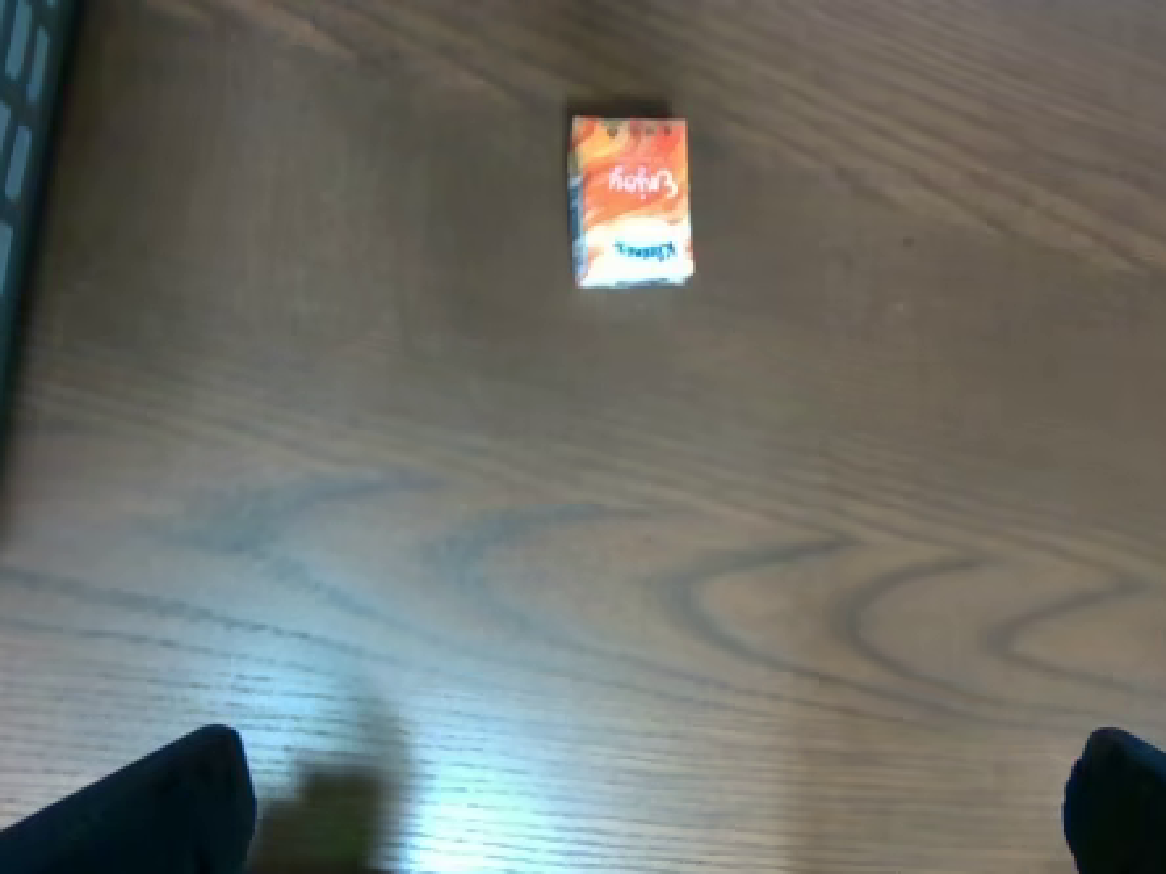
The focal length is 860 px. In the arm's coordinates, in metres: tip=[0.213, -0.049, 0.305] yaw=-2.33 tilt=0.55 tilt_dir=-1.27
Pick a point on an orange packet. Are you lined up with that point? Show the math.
Orange packet: at (631, 211)
Spot straight below the gripper: (457, 551)
Gap right in the picture: about 0.073 m
Gap up in the picture: about 0.157 m
Picture right, in the arm's axes = (cos(yaw), sin(yaw)) = (cos(-2.33), sin(-2.33)) = (-0.688, -0.725)
Picture up, in the arm's axes = (-sin(yaw), cos(yaw)) = (0.725, -0.688)
Move = gap right * picture right + gap up * picture up = 0.073 * (-0.688, -0.725) + 0.157 * (0.725, -0.688) = (0.064, -0.161) m
New position = tip + move = (0.213, -0.049) + (0.064, -0.161) = (0.277, -0.210) m
Length of the move = sqrt(0.064^2 + (-0.161)^2) = 0.173 m
Lined up (within 0.02 m)? 0.173 >= 0.02, so no
